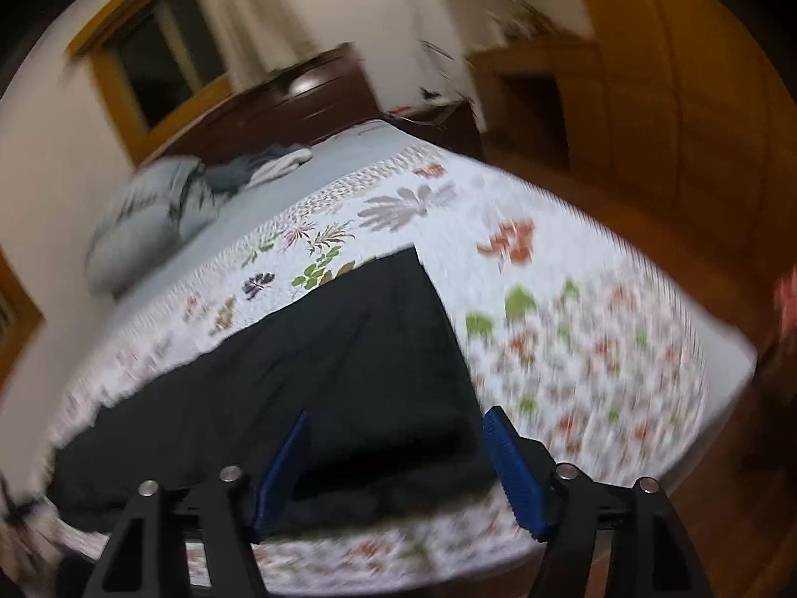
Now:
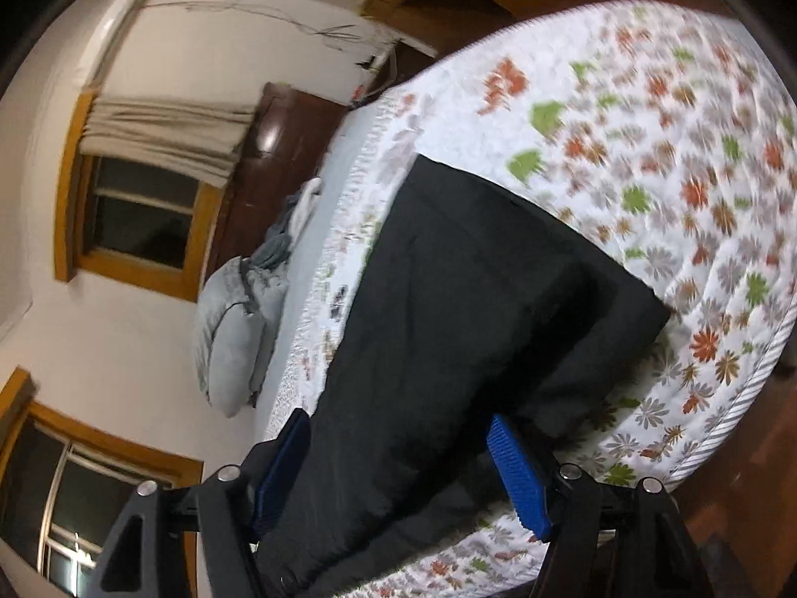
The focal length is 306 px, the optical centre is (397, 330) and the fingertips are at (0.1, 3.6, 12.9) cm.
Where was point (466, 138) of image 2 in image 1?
[454, 262]
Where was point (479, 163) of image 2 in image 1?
[449, 293]
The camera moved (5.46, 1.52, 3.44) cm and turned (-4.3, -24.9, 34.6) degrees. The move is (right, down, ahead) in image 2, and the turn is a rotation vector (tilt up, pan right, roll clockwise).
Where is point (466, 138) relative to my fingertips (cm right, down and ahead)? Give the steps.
Same point in image 1: (454, 262)
Lens distortion: too large to triangulate
Estimated depth ≈ 21.3 cm
Right of the camera ≈ 5.7 cm
Down from the camera ≈ -15.9 cm
Offset = (right, down, depth) - fingertips = (5.7, -15.9, 21.3) - (0.1, 3.6, 12.9) = (5.6, -19.5, 8.4) cm
If I closed now, would that point be between the fingertips? no
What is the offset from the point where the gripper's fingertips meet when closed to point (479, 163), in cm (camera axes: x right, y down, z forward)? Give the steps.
Same point in image 1: (449, 293)
Lens distortion: too large to triangulate
Estimated depth ≈ 18.7 cm
Right of the camera ≈ 5.8 cm
Down from the camera ≈ -11.8 cm
Offset = (right, down, depth) - fingertips = (5.8, -11.8, 18.7) - (0.1, 3.6, 12.9) = (5.7, -15.4, 5.8) cm
If I closed now, would that point be between the fingertips? no
